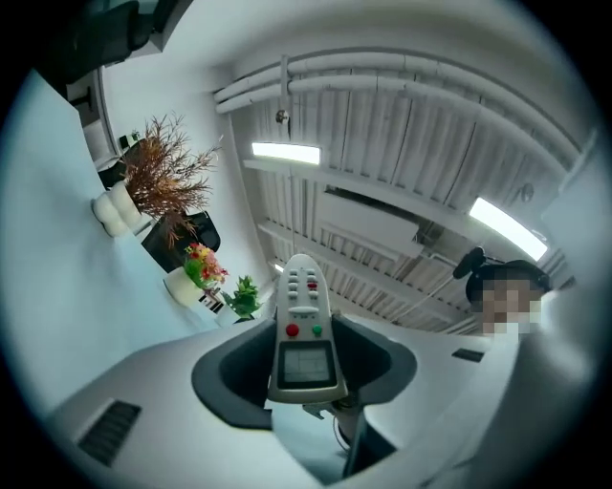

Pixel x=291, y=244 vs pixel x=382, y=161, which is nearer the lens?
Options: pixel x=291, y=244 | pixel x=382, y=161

pixel x=382, y=161

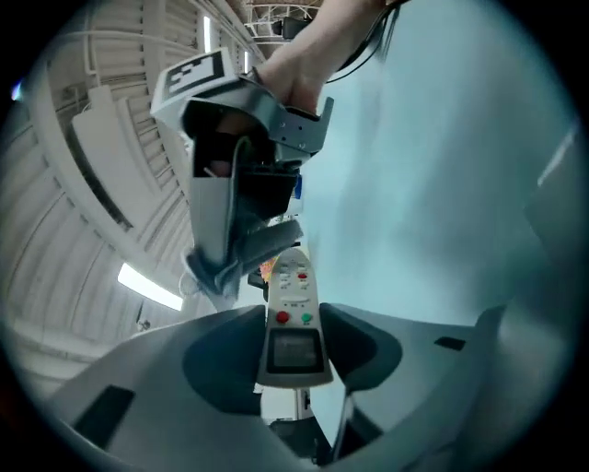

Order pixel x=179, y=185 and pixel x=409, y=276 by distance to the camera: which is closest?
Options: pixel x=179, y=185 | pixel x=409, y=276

pixel x=409, y=276

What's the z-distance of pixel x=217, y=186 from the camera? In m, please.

0.1 m

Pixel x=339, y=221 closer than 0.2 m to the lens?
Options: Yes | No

No

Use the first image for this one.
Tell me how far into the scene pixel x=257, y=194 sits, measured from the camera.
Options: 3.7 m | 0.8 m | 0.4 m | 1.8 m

3.7 m

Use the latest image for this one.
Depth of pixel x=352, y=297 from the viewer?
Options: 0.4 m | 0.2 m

0.2 m

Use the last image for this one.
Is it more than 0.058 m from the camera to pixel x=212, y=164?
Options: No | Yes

Yes

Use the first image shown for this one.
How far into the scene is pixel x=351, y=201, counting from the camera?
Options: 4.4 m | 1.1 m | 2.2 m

2.2 m

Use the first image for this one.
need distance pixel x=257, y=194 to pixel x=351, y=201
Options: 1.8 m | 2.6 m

2.6 m

